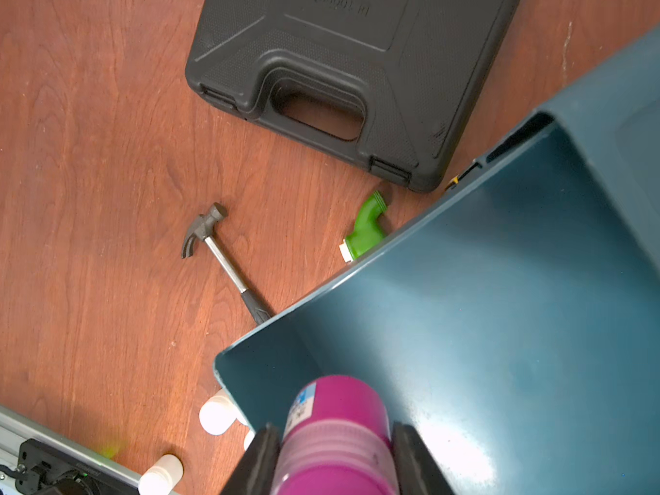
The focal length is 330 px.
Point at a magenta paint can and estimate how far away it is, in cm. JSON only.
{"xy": [336, 479], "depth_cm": 6.7}
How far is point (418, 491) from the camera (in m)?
0.073
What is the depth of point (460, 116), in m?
0.241
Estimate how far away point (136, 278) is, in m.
0.370
